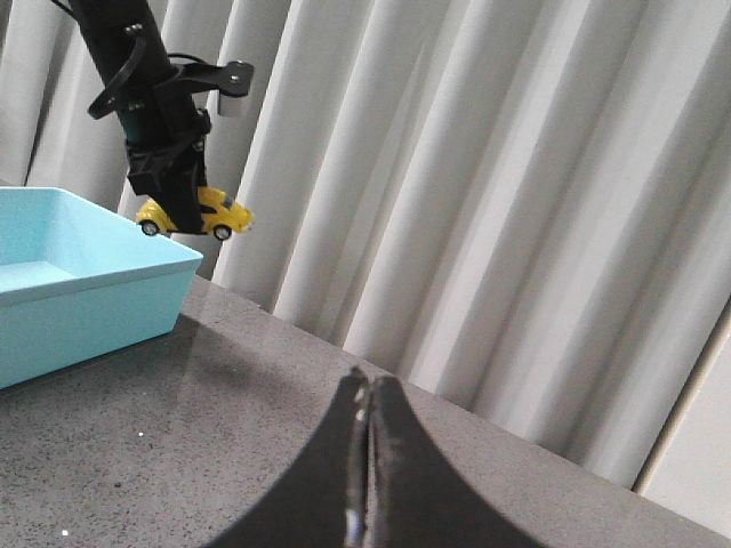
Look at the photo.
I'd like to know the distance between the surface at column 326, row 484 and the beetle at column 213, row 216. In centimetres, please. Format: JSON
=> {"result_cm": 50.8}
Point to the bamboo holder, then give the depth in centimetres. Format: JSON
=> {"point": null, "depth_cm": null}
